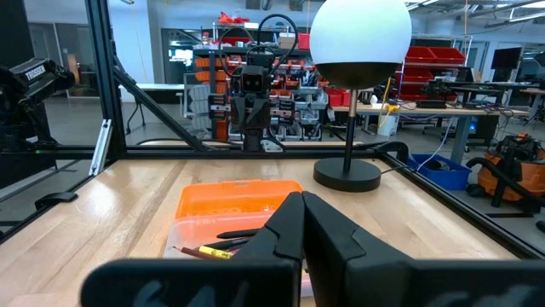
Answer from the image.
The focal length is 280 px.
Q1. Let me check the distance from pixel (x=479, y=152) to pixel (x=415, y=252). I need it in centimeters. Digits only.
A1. 359.7

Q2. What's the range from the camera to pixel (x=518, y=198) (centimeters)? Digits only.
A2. 209.2

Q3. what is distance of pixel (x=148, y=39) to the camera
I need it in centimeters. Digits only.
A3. 448.6

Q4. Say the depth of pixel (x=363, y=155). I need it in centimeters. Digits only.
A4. 78.6

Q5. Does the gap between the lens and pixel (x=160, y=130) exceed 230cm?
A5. Yes.

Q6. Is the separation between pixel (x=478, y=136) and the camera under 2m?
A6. No.

